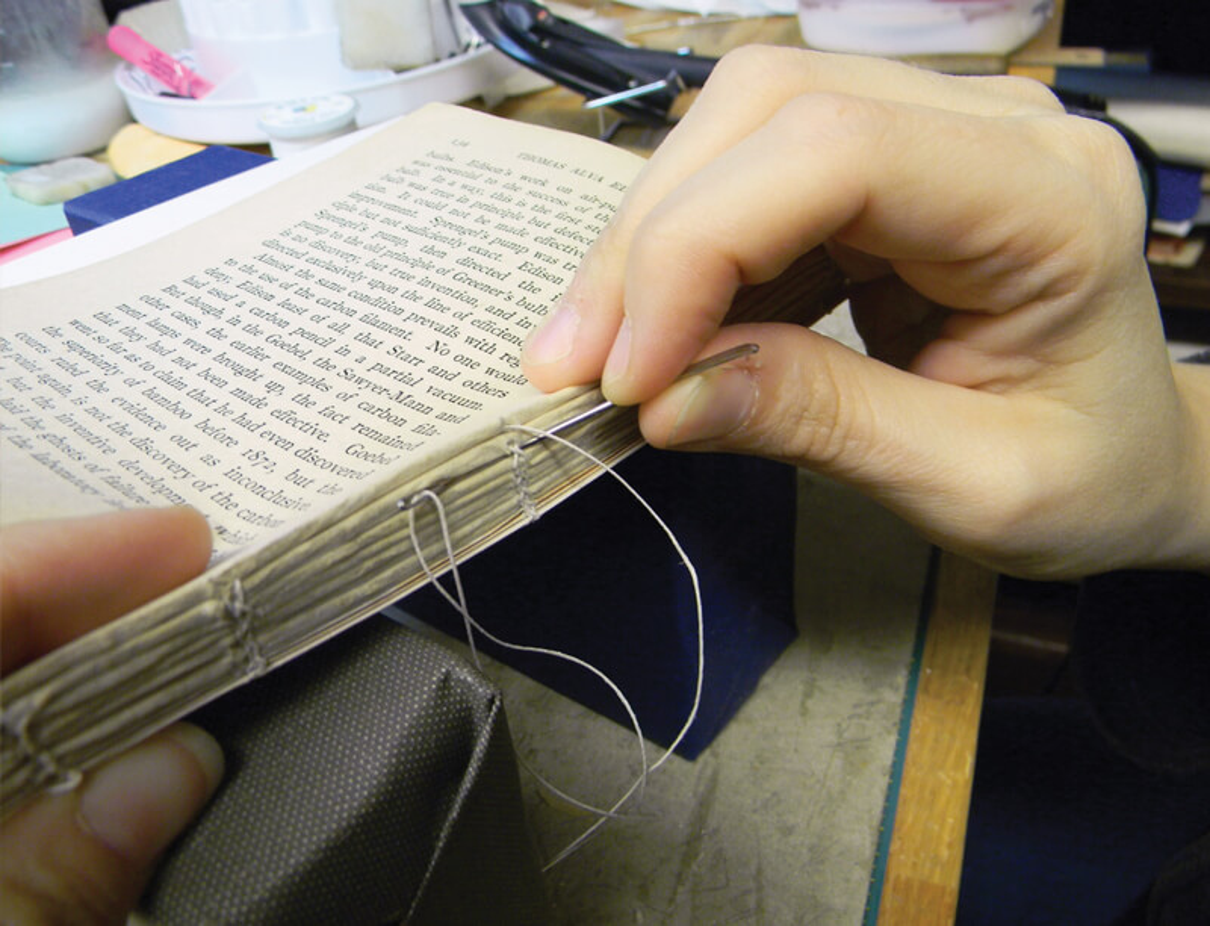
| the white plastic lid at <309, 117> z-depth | 510 mm |
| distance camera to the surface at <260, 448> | 282 mm |
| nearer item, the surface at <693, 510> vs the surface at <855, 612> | the surface at <693, 510> |
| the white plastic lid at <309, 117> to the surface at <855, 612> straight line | 347 mm |
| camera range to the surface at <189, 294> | 347 mm |
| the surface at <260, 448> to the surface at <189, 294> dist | 94 mm |
